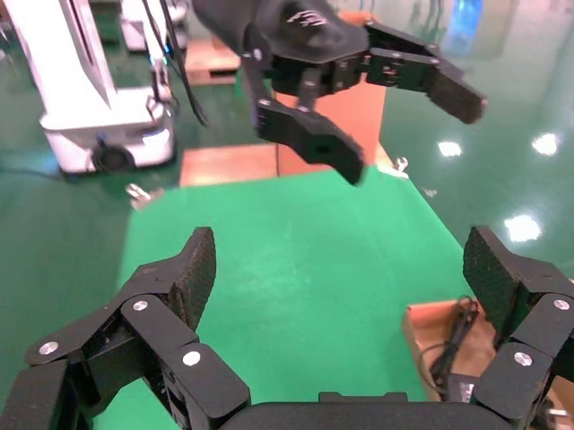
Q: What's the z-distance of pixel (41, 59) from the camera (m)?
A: about 1.834 metres
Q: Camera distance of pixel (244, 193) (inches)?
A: about 33.1 inches
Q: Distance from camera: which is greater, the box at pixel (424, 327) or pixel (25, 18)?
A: pixel (25, 18)
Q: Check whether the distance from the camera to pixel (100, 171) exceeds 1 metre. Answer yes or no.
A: yes
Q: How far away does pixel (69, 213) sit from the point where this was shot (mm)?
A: about 1874 millimetres
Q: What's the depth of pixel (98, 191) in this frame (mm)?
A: about 2004 millimetres
